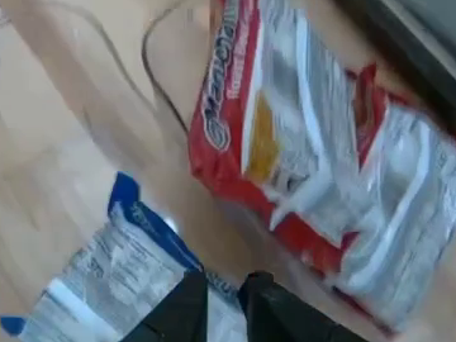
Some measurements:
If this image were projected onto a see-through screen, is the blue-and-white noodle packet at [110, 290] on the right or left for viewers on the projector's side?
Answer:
Left.
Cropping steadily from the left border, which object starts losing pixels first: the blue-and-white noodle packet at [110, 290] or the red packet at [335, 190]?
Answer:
The blue-and-white noodle packet.
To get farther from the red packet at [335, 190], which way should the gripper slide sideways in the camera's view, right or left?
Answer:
Left.
